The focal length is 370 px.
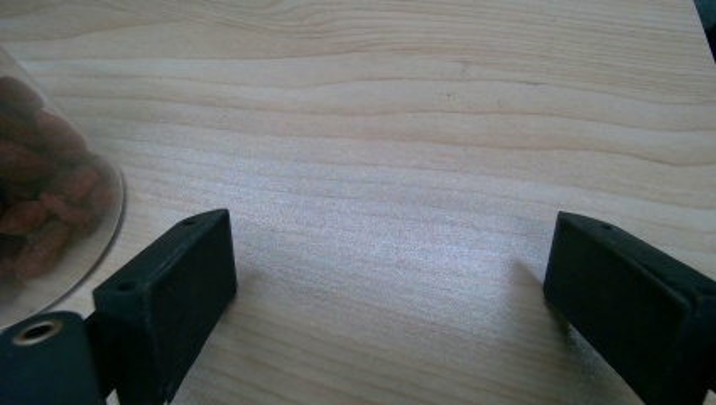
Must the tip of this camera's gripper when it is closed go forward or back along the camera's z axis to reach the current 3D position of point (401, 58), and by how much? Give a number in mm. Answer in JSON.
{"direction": "forward", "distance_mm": 30}

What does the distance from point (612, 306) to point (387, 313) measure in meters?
0.05

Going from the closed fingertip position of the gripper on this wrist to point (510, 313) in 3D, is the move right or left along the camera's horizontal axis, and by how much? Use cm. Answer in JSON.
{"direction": "right", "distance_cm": 3.3}

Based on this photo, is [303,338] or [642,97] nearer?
[303,338]

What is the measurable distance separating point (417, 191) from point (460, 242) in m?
0.02

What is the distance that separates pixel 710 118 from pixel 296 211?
0.15m

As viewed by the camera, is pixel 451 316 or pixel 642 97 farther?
pixel 642 97

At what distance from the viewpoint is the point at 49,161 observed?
0.288 ft

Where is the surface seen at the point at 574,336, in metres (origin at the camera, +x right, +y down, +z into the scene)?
(0.057, 0.035, 0.095)

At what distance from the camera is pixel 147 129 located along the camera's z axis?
12.6 centimetres

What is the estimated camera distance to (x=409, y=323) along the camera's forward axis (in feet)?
0.32

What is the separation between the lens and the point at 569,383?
9.0cm

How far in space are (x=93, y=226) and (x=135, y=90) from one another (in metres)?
0.06

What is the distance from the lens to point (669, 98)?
0.13 m

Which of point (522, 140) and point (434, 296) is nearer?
point (434, 296)

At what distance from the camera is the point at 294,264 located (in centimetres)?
10.4

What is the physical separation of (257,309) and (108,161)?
67 mm

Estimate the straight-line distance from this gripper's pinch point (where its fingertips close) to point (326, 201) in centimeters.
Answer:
2.0

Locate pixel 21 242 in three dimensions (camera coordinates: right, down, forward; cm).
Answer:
(-7.9, 0.9, 8.6)

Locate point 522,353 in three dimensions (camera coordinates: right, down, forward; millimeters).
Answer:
(43, 39, 94)

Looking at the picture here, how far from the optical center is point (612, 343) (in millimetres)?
69

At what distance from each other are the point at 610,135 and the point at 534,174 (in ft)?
0.11

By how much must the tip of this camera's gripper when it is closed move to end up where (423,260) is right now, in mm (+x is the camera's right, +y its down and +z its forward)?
(10, 8, -7)

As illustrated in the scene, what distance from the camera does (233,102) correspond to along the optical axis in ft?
0.43

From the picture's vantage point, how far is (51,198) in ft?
0.29
